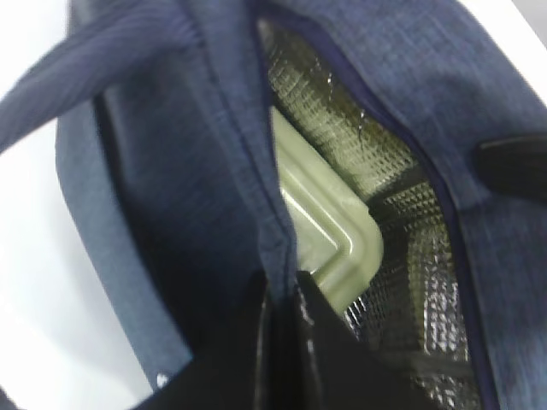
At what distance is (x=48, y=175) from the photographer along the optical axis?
28.2 cm

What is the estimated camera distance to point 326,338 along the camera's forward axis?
82mm

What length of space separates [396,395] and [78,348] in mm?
243

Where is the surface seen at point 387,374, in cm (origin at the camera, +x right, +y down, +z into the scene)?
(1.9, 3.1, 7.2)

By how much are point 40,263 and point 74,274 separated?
0.82 inches

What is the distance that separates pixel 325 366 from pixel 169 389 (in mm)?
26

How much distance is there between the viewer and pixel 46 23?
317mm

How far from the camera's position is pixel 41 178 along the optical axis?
0.279m

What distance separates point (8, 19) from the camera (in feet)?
1.004

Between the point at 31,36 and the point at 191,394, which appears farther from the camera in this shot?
the point at 31,36

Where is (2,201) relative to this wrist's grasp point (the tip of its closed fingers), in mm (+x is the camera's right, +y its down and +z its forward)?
(-172, -25, 145)

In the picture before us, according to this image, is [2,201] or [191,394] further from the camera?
[2,201]

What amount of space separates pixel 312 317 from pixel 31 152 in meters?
0.261

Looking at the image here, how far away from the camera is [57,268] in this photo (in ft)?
0.868

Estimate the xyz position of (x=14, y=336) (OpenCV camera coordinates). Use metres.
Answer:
(-0.149, 0.084, 0.244)

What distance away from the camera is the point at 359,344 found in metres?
0.081

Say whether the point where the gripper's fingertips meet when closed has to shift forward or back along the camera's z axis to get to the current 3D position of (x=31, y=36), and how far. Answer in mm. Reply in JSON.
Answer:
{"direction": "forward", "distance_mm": 188}

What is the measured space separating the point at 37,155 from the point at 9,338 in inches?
4.56

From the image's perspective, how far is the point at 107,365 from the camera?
0.845 ft

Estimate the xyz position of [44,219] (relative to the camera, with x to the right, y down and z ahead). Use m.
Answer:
(-0.147, 0.018, 0.271)

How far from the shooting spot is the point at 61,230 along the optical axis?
27.3 centimetres

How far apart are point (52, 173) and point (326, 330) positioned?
0.257 metres

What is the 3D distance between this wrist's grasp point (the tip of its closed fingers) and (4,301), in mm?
207
